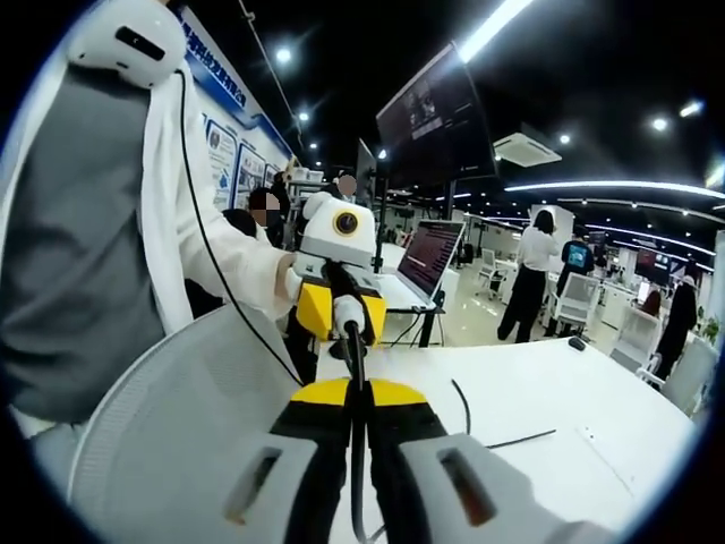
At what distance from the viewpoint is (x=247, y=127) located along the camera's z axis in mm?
2158

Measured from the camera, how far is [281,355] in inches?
15.05

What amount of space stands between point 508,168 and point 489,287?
2.521 m

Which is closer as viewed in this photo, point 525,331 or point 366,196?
point 366,196

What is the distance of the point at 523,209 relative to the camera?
5001 millimetres

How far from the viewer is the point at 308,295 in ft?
0.547

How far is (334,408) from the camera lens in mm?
79

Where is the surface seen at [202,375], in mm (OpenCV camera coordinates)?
(-179, 114, 204)

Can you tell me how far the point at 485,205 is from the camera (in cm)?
531.9

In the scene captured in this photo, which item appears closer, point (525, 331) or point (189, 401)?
point (189, 401)

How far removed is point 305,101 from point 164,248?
365.3cm

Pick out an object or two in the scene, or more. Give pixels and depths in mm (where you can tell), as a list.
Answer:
- white gland [348,313]: 152 mm
- cable [357,363]

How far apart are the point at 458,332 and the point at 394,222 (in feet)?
9.630

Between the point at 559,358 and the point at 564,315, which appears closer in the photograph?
the point at 559,358

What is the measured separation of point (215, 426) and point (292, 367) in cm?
22.1

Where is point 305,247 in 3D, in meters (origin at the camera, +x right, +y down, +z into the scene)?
(-0.062, -0.027, 0.250)

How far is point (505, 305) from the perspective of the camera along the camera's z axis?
3.795 m

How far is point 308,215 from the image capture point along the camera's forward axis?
267mm
